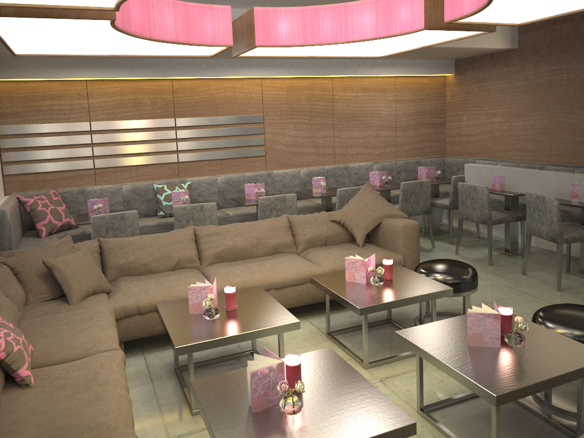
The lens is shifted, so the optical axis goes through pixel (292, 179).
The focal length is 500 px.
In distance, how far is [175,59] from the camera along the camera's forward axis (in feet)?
18.1

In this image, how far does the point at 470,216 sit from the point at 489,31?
2638mm

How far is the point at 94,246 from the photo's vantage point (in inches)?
142

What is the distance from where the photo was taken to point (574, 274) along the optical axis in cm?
442

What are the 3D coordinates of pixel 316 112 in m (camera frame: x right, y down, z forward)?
(0.31, -0.85, 6.45)

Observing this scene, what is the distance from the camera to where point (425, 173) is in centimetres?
611

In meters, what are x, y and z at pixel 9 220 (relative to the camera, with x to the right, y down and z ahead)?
(-2.31, 0.34, 4.12)

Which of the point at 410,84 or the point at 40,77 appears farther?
the point at 410,84

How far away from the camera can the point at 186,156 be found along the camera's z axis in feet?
19.2

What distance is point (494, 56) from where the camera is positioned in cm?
633

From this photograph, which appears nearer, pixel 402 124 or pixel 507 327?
pixel 507 327

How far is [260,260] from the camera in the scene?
12.7 ft

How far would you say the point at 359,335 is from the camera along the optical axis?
3.41m

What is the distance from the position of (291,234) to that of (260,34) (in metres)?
1.78

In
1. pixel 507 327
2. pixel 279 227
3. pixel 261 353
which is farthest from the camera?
pixel 279 227

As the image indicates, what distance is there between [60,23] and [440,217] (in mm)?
5708

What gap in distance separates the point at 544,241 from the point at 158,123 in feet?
14.3

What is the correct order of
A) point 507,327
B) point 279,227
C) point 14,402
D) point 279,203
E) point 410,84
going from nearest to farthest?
point 14,402
point 507,327
point 279,227
point 279,203
point 410,84

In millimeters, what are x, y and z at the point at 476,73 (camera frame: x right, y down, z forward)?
(2428, -1396, 6636)

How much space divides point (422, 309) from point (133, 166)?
3622 mm

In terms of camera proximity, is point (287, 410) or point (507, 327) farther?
point (507, 327)

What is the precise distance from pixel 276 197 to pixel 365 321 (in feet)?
6.60

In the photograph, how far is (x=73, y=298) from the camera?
311cm
